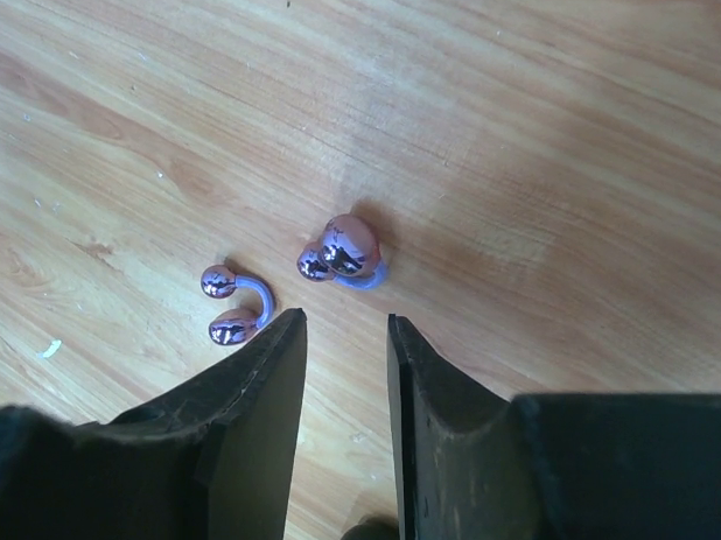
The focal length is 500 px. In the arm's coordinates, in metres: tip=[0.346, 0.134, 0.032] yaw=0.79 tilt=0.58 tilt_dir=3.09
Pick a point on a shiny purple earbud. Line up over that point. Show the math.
Shiny purple earbud: at (340, 258)
Going straight down, the gripper lands at: (370, 292)
Gap right in the picture ≈ -0.003 m
Gap up in the picture ≈ 0.018 m
Picture right, in the arm's axes = (cos(yaw), sin(yaw)) = (cos(0.79), sin(0.79)) = (0.704, 0.710)
Picture up, in the arm's axes = (-sin(yaw), cos(yaw)) = (-0.710, 0.704)
Move = gap right * picture right + gap up * picture up = -0.003 * (0.704, 0.710) + 0.018 * (-0.710, 0.704) = (-0.015, 0.011) m
Goal = tip + move = (0.346, 0.134) + (-0.015, 0.011) = (0.331, 0.145) m
Length of the move = sqrt((-0.015)^2 + 0.011^2) = 0.019 m
Lined up already (within 0.02 m)? 0.019 < 0.02, so yes
